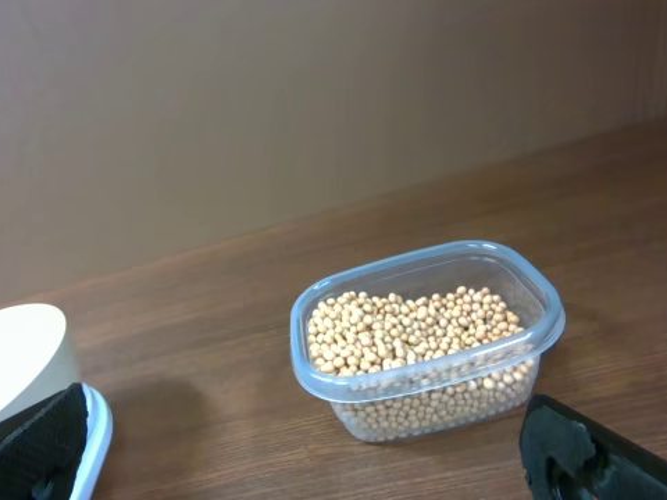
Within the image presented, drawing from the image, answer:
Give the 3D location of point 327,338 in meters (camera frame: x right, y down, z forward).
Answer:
(-0.004, 0.057, 0.290)

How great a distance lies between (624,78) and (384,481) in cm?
59.0

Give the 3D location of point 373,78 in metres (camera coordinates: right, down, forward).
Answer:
(0.047, -0.209, 0.550)

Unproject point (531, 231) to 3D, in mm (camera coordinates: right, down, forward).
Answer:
(198, -19, 463)

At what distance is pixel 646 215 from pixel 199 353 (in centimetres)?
43.9

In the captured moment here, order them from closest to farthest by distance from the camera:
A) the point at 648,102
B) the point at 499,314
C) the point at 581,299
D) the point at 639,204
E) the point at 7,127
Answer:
the point at 499,314 → the point at 581,299 → the point at 639,204 → the point at 7,127 → the point at 648,102

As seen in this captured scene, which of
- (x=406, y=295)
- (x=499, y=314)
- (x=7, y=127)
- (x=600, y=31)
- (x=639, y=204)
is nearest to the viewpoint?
(x=499, y=314)

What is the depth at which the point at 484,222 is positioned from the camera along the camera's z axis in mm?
499

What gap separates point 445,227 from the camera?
1.674ft

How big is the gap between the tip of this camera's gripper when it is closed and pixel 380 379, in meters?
0.15

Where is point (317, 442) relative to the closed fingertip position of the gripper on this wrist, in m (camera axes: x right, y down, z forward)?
(-0.005, 0.095, 0.207)

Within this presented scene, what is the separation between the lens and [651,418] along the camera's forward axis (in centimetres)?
26.6

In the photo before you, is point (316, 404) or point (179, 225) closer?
point (316, 404)

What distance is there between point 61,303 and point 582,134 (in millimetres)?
737

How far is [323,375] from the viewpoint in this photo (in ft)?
0.83

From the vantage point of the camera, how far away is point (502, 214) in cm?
50.5

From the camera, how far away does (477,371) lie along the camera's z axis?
0.24m

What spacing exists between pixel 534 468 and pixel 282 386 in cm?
28.1

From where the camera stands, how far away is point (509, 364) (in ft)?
0.80

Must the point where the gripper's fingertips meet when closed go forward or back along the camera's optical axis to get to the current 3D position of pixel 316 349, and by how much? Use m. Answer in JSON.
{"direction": "forward", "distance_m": 0.191}

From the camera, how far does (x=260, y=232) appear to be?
2.037ft

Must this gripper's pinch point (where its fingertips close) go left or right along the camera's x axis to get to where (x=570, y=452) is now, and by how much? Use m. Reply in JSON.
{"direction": "right", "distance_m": 0.047}

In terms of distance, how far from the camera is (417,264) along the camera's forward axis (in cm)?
33.5

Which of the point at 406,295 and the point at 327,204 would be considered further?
the point at 327,204

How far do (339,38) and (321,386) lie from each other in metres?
0.42

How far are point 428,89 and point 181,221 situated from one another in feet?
1.20

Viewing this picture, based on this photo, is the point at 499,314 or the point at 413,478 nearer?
the point at 413,478
